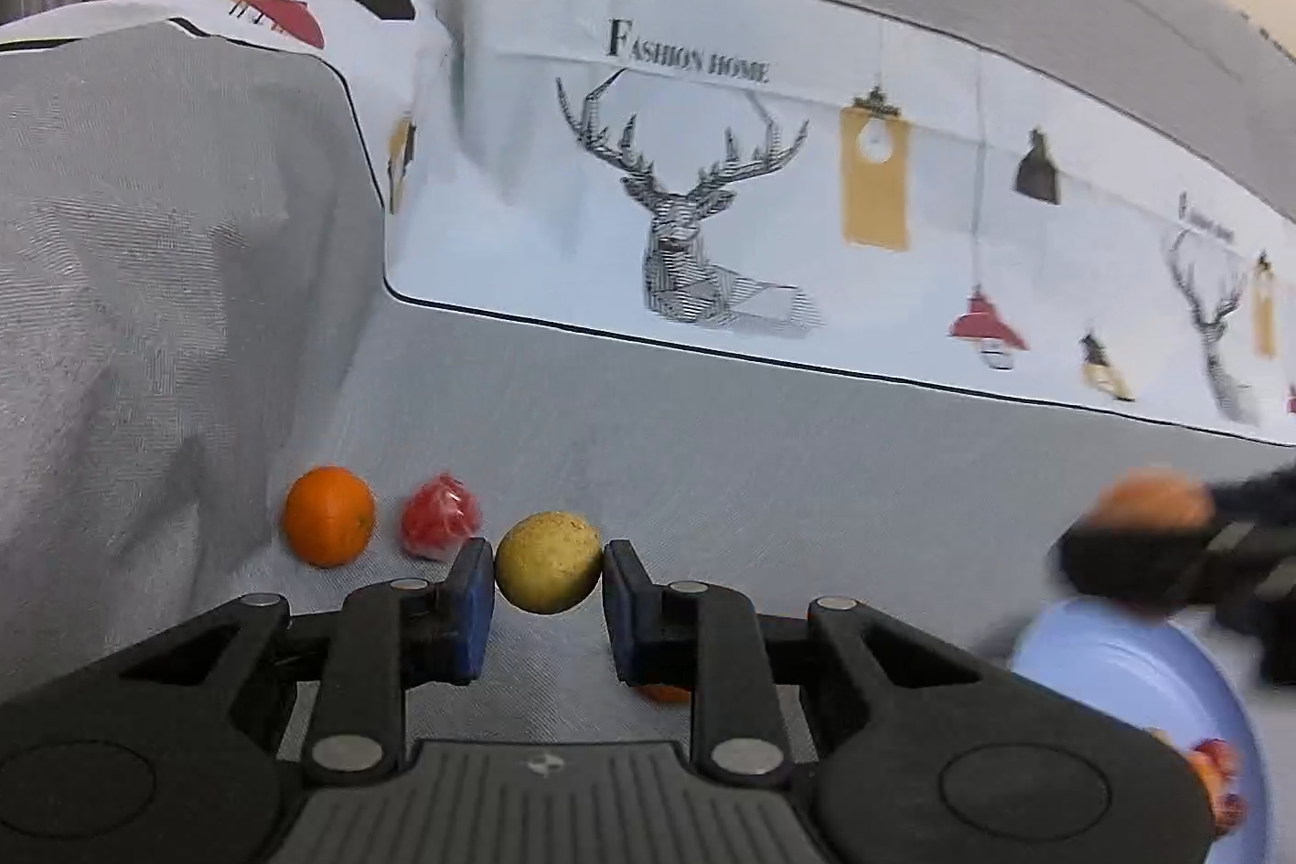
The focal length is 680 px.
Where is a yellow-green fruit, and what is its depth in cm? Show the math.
Pixel: (549, 561)
Edge pixels: (548, 512), (548, 613)
Apparent span = 613 - 512 = 101 px
True span: about 2.2 cm
Depth = focal length * true span / apparent span = 680 * 2.2 / 101 = 14.8 cm
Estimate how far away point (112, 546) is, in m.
0.14
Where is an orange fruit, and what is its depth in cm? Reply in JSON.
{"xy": [330, 507], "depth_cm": 23.5}
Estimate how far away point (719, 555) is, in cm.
27.6
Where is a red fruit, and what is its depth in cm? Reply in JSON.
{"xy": [442, 512], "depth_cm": 24.4}
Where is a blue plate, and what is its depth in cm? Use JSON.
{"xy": [1076, 632], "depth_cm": 23.0}
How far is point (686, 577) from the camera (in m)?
0.27
